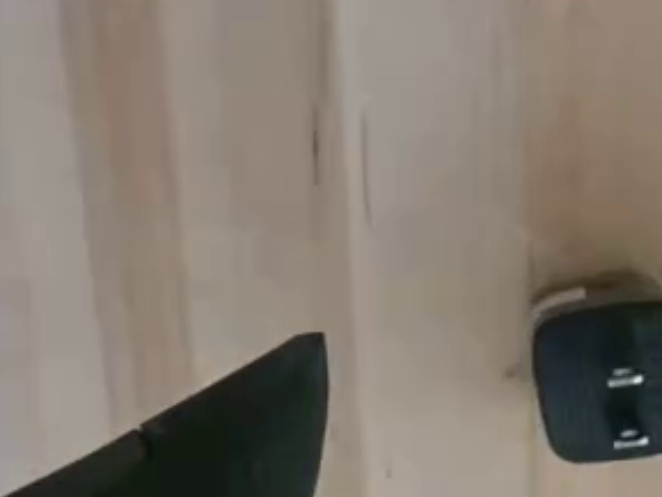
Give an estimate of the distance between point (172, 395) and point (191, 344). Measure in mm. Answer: 15 millimeters
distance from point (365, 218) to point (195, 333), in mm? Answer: 54 millimeters
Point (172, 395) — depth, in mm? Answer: 208 millimeters
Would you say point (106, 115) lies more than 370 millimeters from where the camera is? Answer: Nope
